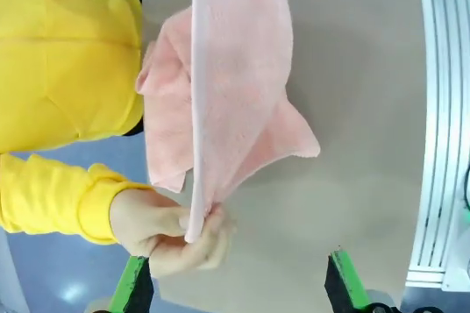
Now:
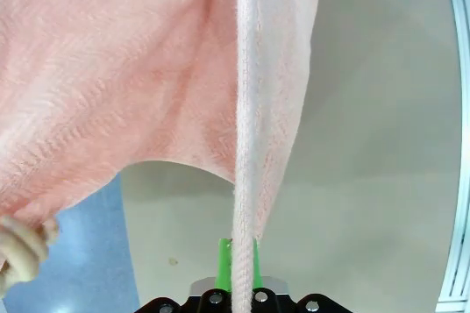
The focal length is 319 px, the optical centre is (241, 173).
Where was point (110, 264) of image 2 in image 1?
hidden
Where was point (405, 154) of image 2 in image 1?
[378, 130]
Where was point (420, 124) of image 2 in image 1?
[391, 106]
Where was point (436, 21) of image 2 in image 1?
[408, 21]
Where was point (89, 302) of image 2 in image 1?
[102, 275]
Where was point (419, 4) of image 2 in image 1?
[394, 7]
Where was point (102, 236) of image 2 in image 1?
hidden
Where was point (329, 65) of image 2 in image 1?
[317, 56]
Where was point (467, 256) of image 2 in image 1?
[445, 230]
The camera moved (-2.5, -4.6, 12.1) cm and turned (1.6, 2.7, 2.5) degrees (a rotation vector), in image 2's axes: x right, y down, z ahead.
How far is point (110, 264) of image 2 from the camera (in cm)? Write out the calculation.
Match in image 1: hidden, so can't triangulate
Estimated depth: about 180.9 cm
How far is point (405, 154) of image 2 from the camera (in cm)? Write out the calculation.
Match in image 1: (378, 130)
Lens distortion: too large to triangulate
Estimated depth: about 43.3 cm
